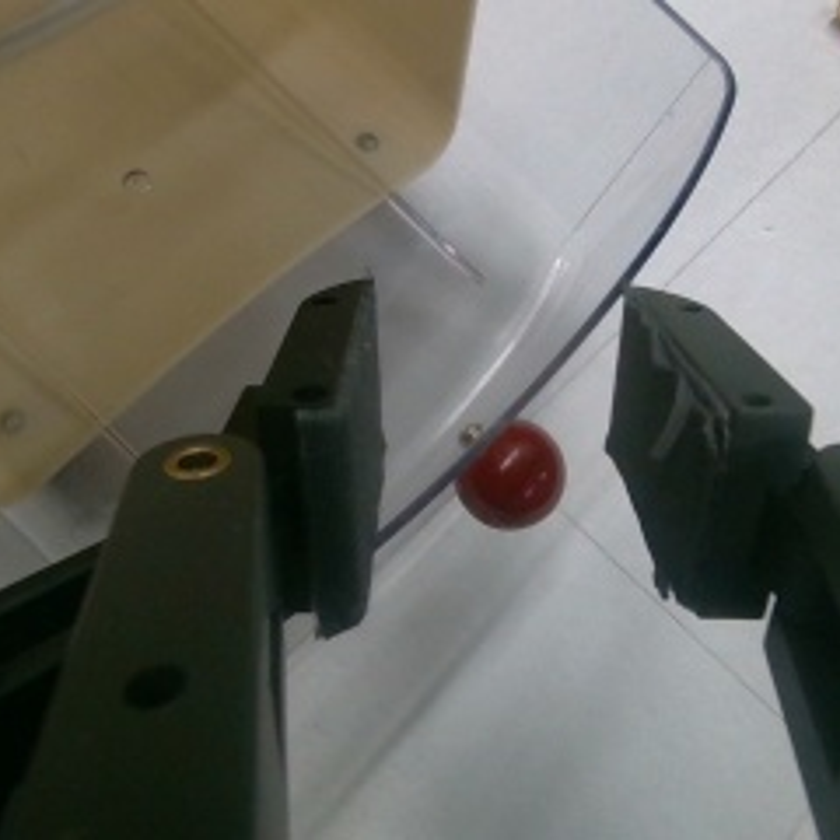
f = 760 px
> Tell me how wide the red knob is.
About 1.7 cm across.
